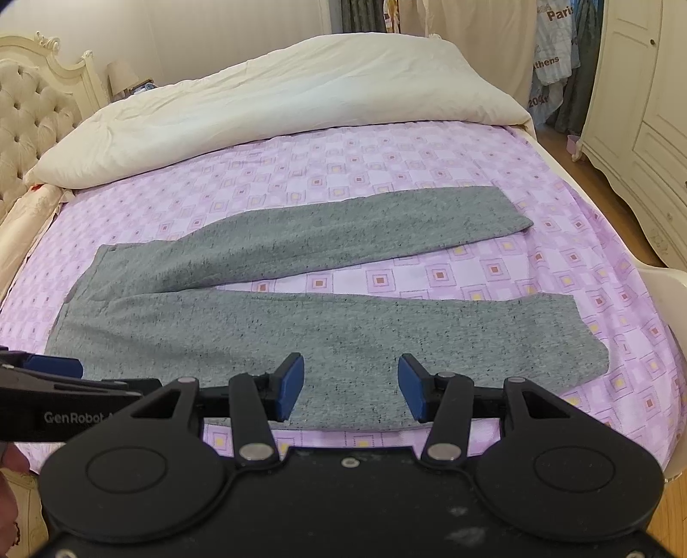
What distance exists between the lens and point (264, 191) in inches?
22.56

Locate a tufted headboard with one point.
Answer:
(26, 129)

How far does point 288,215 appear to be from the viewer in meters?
0.502

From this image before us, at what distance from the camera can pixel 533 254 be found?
0.409m

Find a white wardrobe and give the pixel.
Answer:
(644, 86)

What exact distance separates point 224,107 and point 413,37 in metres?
0.789

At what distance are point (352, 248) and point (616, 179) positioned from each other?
185.7 centimetres

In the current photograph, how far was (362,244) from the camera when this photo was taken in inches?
17.04

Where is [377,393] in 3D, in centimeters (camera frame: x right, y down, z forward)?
(2.4, 10.9, 30.0)

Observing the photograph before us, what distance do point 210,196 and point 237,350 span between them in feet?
1.291

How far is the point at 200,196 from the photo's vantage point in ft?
1.951

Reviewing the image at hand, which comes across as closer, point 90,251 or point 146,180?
point 90,251

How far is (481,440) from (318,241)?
31.3 centimetres

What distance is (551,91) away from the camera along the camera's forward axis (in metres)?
1.690

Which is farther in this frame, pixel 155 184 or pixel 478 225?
pixel 155 184

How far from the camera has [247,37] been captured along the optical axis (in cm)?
155.6

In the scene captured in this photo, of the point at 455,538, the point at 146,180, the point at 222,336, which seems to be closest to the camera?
the point at 455,538

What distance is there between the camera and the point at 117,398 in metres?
0.094

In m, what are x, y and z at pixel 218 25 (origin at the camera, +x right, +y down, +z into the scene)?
(-0.881, -1.693, 1.459)

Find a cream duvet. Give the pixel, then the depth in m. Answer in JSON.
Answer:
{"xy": [279, 95], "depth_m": 0.791}
